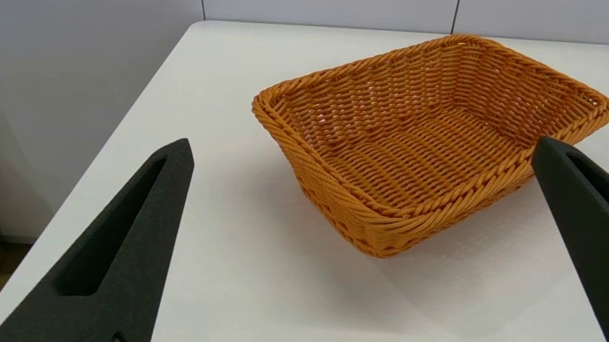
Q: At what distance from the camera does pixel (523,106) appear?
(1) 462 millimetres
(2) 275 millimetres
A: 1
Q: Pixel (574,75) vs the basket near (435,137): how much deeper into the scene is the first?
(1) 62 millimetres
(2) 128 millimetres
A: 2
Q: Can you measure pixel (27,200) to the basket near (435,137)?
(1) 3218 millimetres
(2) 994 millimetres
(3) 1470 millimetres
(4) 2175 millimetres
A: 2
